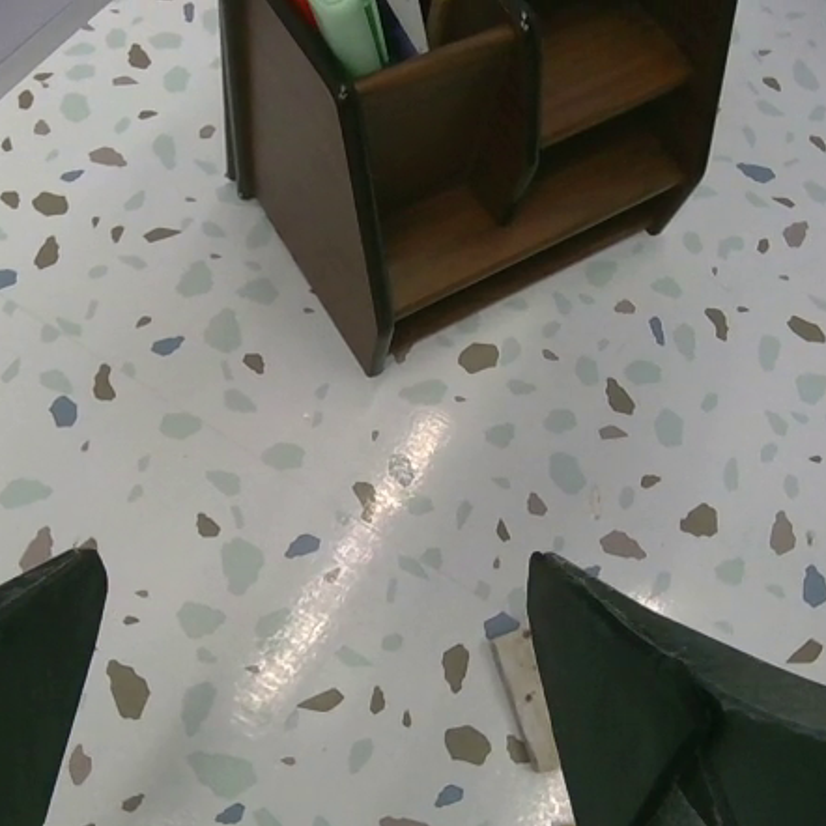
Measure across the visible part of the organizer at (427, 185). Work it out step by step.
Real span ≈ 22.7 cm
Edges: (238, 185), (694, 185)
Apparent span = 694 - 238 = 456 px
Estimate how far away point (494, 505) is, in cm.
33.1
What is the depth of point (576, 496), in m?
0.335
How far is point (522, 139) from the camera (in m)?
0.289
